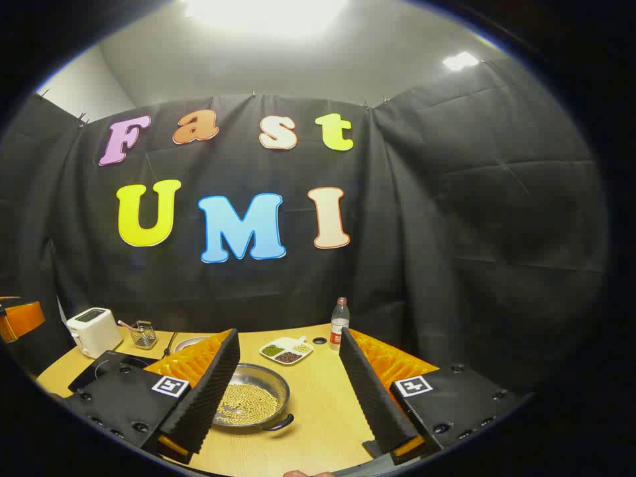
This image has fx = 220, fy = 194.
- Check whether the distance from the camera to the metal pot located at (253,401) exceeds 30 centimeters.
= yes
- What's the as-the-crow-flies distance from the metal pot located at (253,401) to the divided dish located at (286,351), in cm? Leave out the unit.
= 26.3
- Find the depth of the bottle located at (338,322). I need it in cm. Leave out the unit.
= 64.4
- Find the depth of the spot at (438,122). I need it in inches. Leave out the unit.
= 23.0
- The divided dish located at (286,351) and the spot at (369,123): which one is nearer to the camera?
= divided dish located at (286,351)
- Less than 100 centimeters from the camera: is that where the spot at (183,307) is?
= yes
